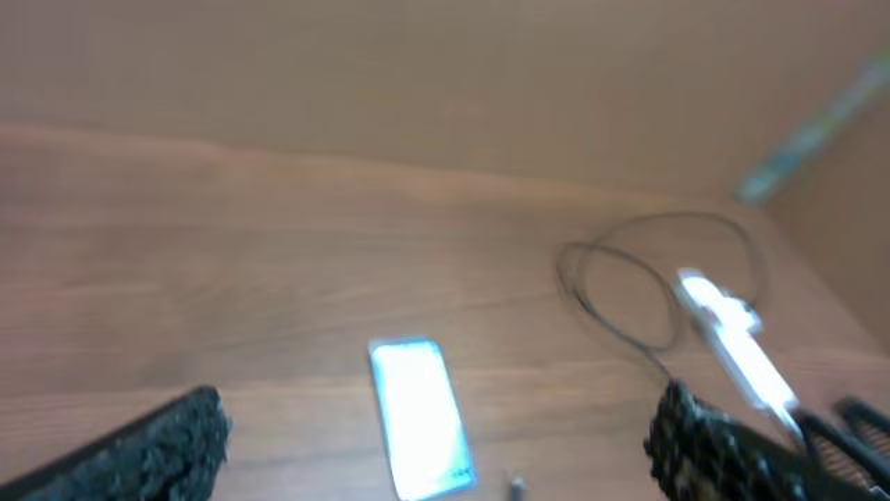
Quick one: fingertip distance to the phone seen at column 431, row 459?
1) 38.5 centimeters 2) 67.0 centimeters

1

